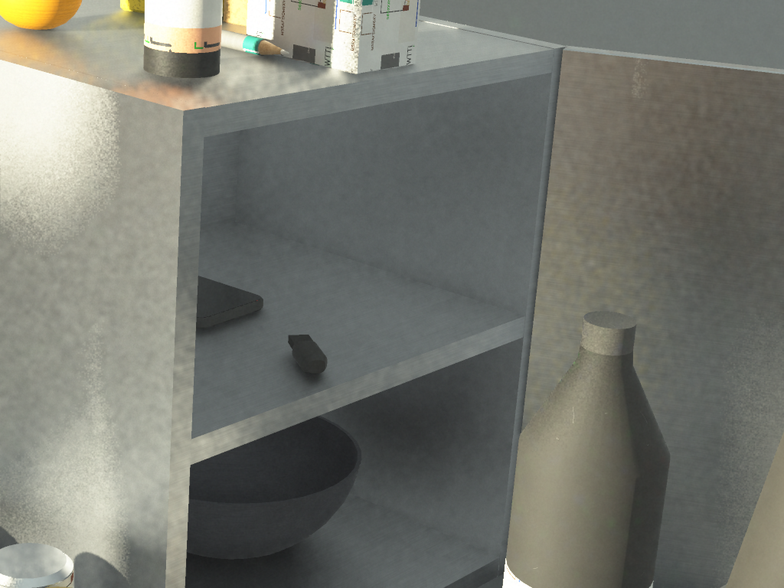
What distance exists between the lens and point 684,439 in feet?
4.167

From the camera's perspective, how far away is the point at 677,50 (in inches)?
143.61

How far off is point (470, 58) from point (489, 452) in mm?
326

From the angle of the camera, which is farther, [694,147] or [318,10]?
[694,147]

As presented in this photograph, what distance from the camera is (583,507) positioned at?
3.142ft

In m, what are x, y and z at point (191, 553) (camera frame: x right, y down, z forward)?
(-0.151, 0.196, 1.288)

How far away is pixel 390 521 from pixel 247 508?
186 mm

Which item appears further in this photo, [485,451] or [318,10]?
[485,451]

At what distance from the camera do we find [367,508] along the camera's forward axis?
1.385 meters

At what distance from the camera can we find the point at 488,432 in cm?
130.3

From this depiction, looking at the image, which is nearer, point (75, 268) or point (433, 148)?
point (75, 268)

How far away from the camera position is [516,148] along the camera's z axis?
1233 millimetres

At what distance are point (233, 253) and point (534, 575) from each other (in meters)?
0.461

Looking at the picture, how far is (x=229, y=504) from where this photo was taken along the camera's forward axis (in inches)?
47.67

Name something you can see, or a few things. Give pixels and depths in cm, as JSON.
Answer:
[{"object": "plug", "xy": [307, 354], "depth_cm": 111.2}]

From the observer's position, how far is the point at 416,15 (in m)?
1.089

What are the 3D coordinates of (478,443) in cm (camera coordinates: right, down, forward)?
(6.6, 11.5, 131.2)

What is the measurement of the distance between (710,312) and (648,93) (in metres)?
0.167
